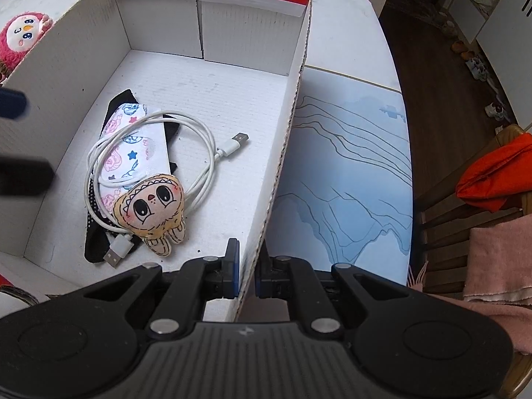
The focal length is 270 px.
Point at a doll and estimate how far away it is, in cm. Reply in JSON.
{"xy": [152, 206], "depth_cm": 17.6}
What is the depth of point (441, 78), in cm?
140.3
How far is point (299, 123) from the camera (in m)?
0.263
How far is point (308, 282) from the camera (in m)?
0.076
